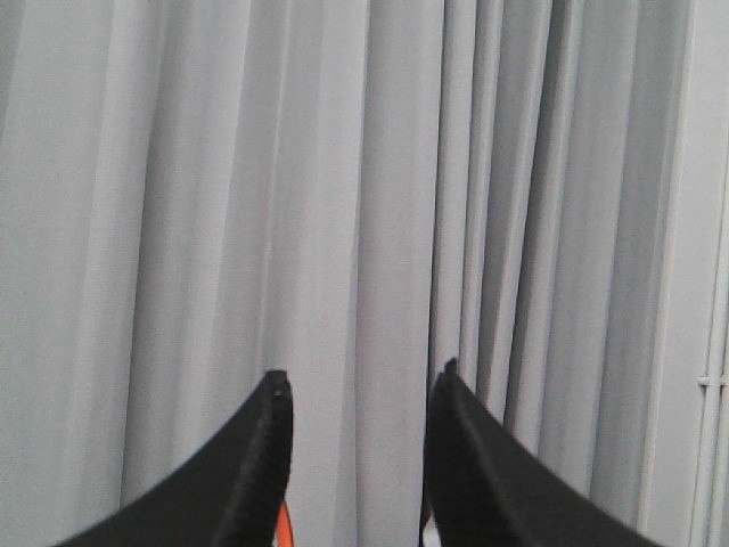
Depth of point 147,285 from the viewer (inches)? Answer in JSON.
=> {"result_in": 24.2}
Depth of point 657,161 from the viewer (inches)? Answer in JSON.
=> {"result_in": 36.9}
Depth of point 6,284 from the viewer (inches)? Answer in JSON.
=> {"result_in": 22.0}
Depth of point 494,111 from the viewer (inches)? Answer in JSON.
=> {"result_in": 31.6}
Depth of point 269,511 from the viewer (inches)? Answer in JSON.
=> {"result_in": 4.1}
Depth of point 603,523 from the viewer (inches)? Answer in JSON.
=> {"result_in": 2.7}
